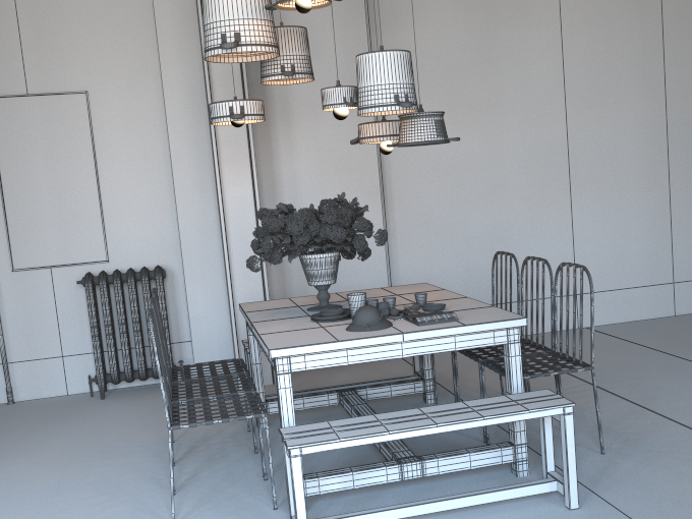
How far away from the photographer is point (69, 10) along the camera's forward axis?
7.14m

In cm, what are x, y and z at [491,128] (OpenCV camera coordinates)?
(126, -114, 784)

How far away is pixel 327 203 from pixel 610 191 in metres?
3.82

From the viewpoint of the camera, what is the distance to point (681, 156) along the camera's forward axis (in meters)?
8.20

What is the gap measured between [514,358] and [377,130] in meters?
1.81

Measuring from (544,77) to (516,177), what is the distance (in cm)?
91

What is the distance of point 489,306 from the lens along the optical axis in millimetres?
4695

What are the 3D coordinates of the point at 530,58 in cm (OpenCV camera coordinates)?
(161, -175, 787)

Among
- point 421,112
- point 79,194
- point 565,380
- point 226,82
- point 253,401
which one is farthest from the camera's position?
point 79,194

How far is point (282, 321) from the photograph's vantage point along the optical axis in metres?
4.86

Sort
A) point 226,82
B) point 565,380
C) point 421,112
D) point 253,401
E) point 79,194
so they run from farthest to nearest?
point 79,194 → point 226,82 → point 565,380 → point 421,112 → point 253,401

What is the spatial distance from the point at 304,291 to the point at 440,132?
2.89 metres

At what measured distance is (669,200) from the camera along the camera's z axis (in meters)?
8.21

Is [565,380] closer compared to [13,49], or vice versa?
[565,380]

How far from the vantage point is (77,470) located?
5212mm

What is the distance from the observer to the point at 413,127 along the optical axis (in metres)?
4.85

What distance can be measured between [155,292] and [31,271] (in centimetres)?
245

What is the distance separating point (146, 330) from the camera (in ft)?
24.3

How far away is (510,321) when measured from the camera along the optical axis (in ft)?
13.9

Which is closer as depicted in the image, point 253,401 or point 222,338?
point 253,401

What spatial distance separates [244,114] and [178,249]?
2.35m

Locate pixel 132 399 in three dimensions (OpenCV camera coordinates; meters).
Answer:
(-1.61, 1.06, 6.93)
